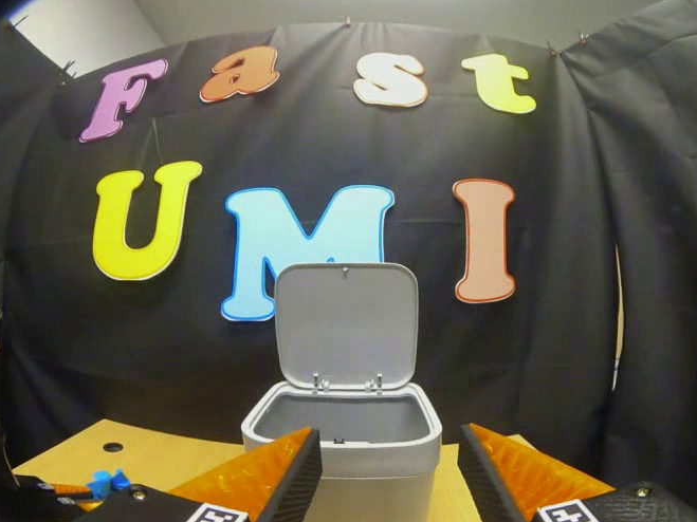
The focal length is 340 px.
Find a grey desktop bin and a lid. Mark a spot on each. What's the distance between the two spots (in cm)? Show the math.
Grey desktop bin: pixel (348, 392), depth ~ 43.5 cm
Lid: pixel (344, 300), depth ~ 42.9 cm
Offset across the image ~ 14.3 cm
Depth offset = 43.5 - 42.9 = 0.6 cm
Distance = sqrt(offset across the image**2 + depth offset**2) = sqrt(14.3**2 + 0.6**2) = 14.3 cm
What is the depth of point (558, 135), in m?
0.714
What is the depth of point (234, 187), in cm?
62.9
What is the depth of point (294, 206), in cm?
63.6
